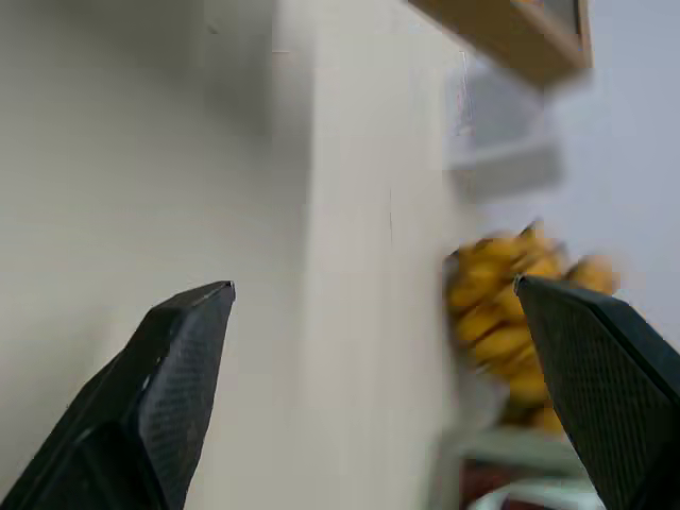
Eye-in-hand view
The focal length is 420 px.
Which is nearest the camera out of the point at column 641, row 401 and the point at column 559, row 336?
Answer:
The point at column 641, row 401
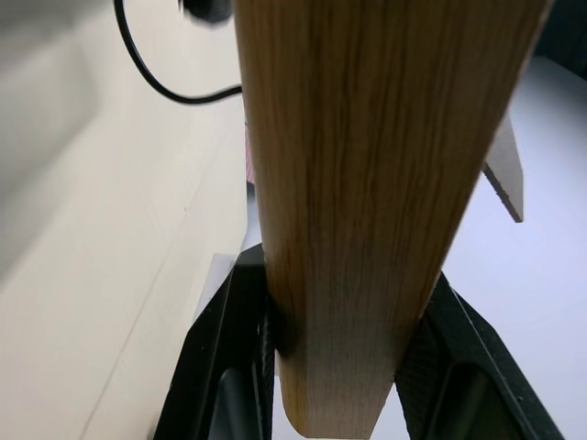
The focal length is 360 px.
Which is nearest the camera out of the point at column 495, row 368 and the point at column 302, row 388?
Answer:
The point at column 495, row 368
